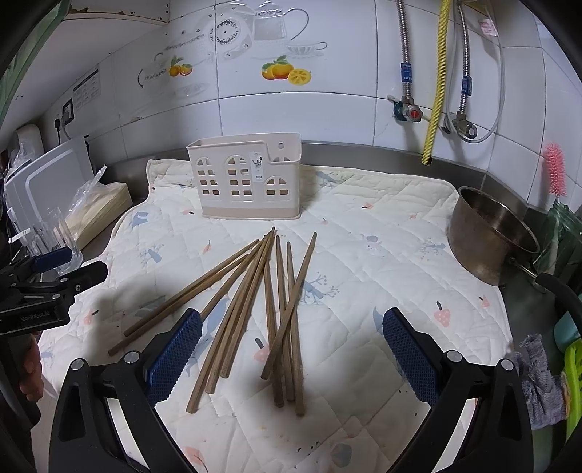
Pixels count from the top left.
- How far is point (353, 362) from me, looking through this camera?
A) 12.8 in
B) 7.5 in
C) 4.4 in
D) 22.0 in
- B)
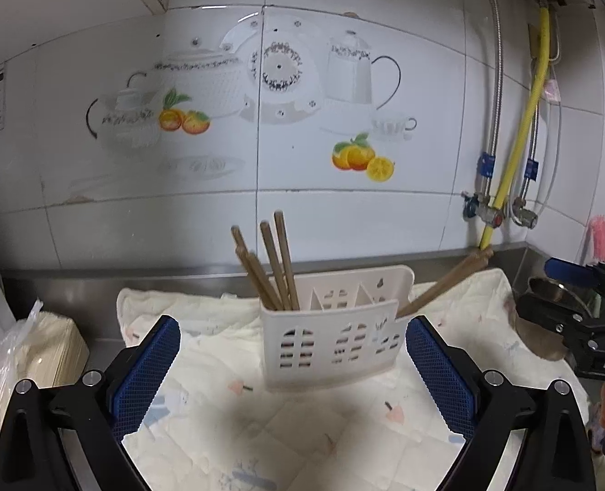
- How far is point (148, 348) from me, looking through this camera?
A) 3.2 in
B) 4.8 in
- A)
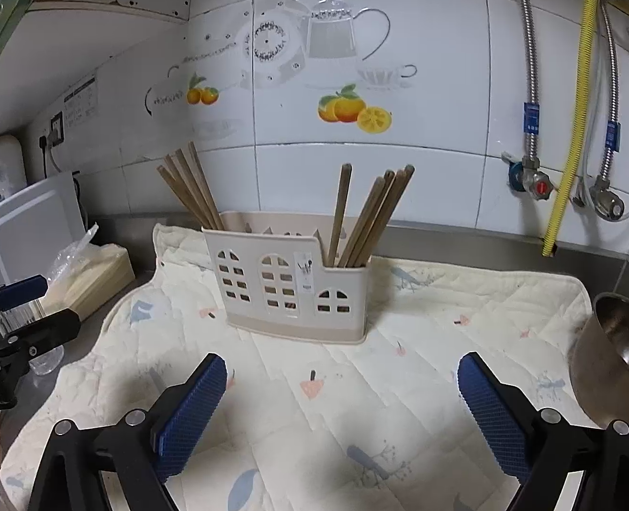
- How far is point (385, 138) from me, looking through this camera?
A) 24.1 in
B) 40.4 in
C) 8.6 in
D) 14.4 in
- D)
